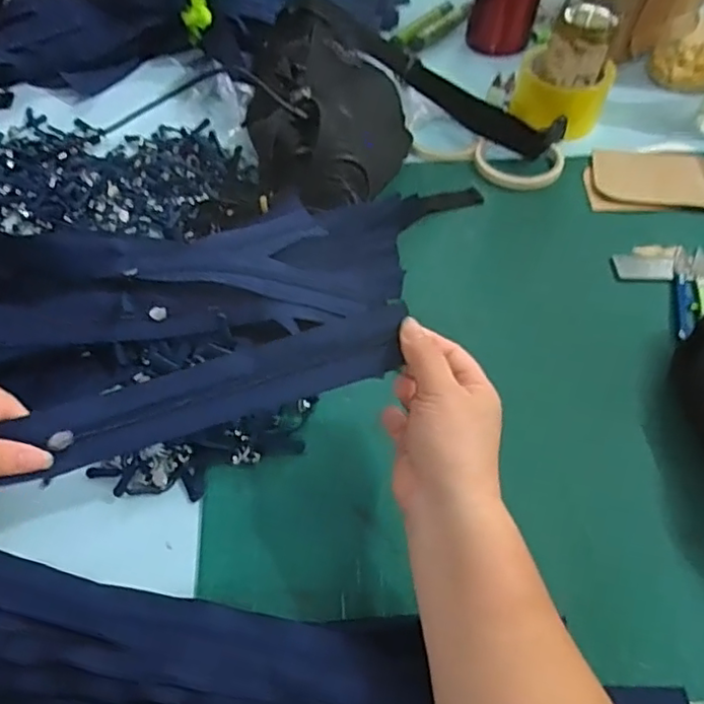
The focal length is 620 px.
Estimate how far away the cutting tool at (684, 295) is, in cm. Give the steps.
Opposite edges: (682, 248), (682, 340)
True span across the line of sight ~ 8.1 cm
Apparent span = 340 - 248 = 92 px
Distance = focal length * true span / apparent span = 620 * 8.1 / 92 = 54.6 cm
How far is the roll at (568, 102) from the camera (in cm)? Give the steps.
Opposite edges: (517, 71), (604, 106)
True span across the line of sight ~ 10.2 cm
Apparent span = sqrt((604 - 517)**2 + (106 - 71)**2) = 94 px
Distance = focal length * true span / apparent span = 620 * 10.2 / 94 = 67.3 cm
